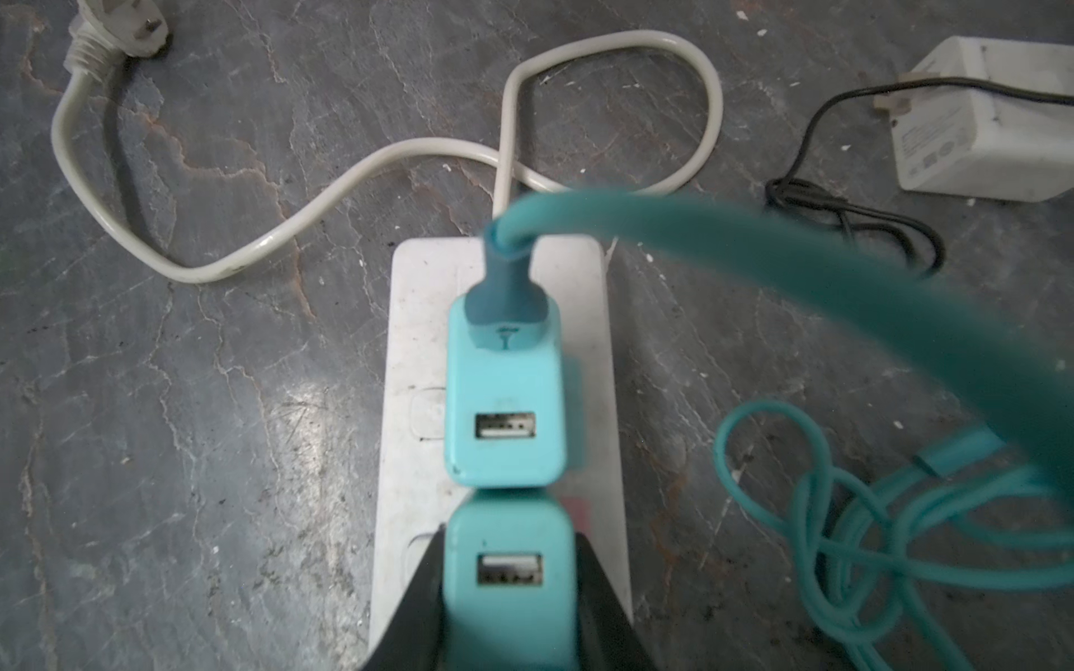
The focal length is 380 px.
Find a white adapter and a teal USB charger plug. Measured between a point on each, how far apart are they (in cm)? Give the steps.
White adapter: at (952, 138), depth ~ 15.6 cm
Teal USB charger plug: at (505, 423), depth ~ 8.0 cm
Difference across the image ~ 20.6 cm
Depth difference = 15.6 - 8.0 = 7.6 cm
Distance = sqrt(difference across the image**2 + depth difference**2) = sqrt(20.6**2 + 7.6**2) = 22.0 cm
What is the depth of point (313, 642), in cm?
13.5
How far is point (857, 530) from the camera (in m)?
0.134
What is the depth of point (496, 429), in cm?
7.9
